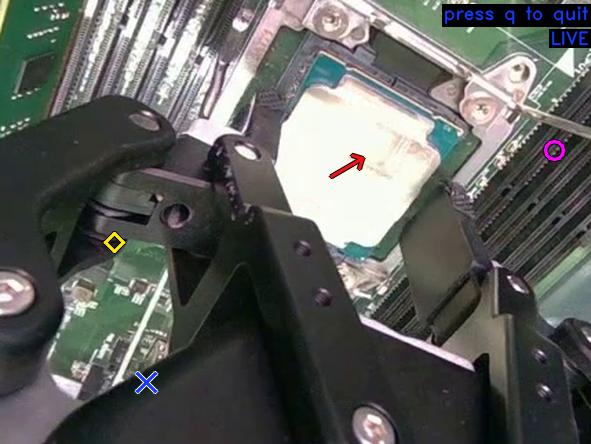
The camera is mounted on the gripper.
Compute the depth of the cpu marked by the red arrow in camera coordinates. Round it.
I'd say 15 cm.
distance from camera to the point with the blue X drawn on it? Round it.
I'd estimate 6 cm.
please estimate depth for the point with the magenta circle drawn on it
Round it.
Around 15 cm.
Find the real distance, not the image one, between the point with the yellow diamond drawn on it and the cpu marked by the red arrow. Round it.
Approximately 7 cm.
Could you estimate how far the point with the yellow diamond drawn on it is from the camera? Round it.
Somewhere near 11 cm.
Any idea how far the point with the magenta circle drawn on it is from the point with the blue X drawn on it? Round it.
I'd say 13 cm.
